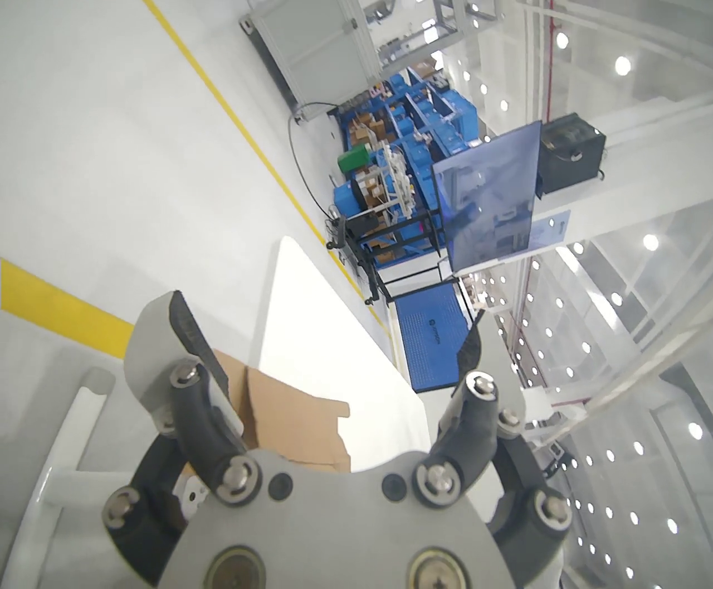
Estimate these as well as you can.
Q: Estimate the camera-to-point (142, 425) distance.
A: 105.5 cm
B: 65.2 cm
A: B: 65.2 cm
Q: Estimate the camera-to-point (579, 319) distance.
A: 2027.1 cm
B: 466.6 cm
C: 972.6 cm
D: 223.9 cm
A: B: 466.6 cm
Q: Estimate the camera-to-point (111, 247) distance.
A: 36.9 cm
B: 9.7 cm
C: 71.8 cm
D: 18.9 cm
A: C: 71.8 cm
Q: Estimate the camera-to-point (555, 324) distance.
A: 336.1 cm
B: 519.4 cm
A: B: 519.4 cm
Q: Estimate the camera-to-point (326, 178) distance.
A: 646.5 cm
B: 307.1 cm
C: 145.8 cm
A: B: 307.1 cm
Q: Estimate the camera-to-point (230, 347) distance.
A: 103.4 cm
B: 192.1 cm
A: A: 103.4 cm
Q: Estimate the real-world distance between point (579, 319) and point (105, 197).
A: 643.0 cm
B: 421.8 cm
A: A: 643.0 cm
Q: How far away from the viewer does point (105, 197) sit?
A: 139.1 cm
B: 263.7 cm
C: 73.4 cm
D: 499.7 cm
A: C: 73.4 cm
